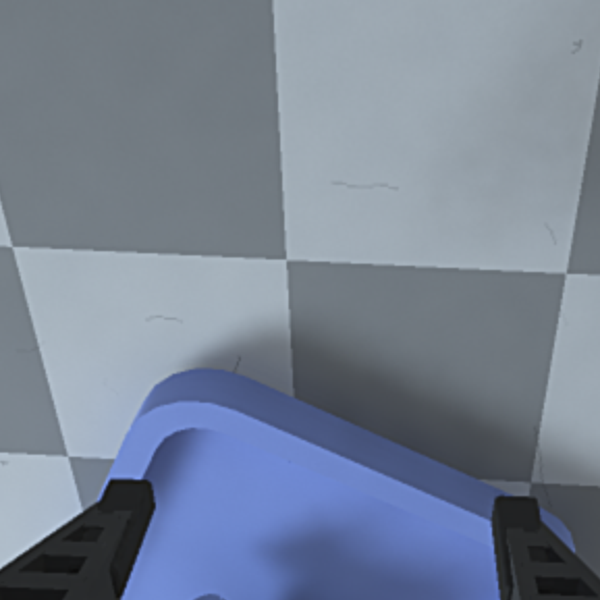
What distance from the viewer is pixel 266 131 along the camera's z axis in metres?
0.15

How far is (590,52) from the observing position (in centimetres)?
13.8

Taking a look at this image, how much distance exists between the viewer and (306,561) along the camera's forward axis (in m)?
0.21

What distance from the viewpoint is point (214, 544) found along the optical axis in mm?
210

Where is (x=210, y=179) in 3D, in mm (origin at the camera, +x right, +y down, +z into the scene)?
(-17, -23, 162)

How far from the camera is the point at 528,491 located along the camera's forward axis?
0.19 meters

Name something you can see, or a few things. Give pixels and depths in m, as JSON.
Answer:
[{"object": "tray", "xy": [304, 563], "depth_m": 0.209}]

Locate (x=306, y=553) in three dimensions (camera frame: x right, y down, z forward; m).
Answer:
(0.002, 0.068, 0.207)

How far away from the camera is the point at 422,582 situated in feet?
0.68

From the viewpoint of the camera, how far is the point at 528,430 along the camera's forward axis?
180 mm

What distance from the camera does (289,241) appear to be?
0.544 ft
